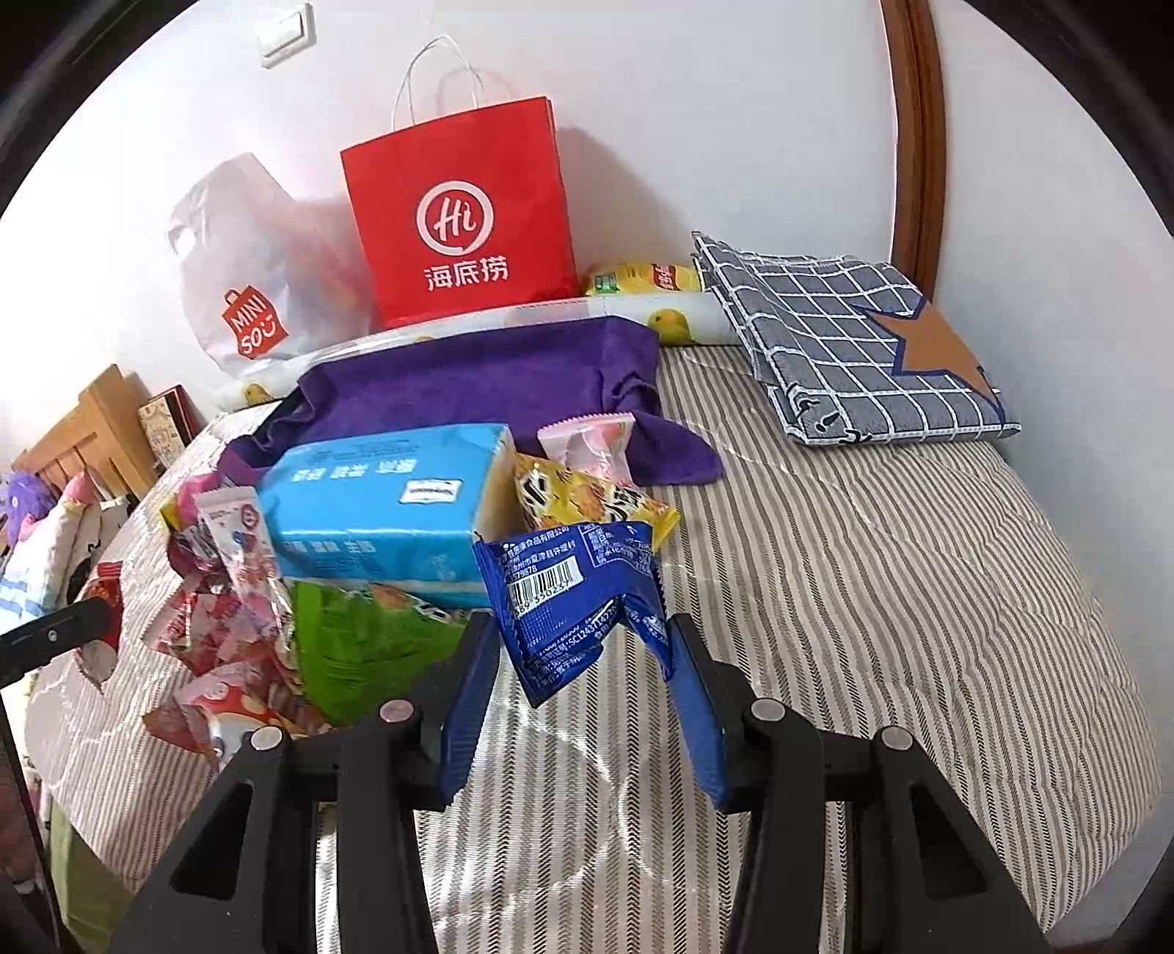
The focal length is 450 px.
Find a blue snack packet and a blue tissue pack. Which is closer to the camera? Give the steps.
Blue snack packet: pixel (560, 588), depth ≈ 11.6 cm
Blue tissue pack: pixel (393, 508), depth ≈ 18.7 cm
Depths: 11.6 < 18.7
Closer: blue snack packet
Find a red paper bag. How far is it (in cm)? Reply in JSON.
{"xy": [458, 200], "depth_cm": 36.7}
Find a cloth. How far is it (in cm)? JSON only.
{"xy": [536, 376], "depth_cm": 38.7}
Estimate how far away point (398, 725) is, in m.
0.071
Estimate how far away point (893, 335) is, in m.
0.341
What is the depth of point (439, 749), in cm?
6.9
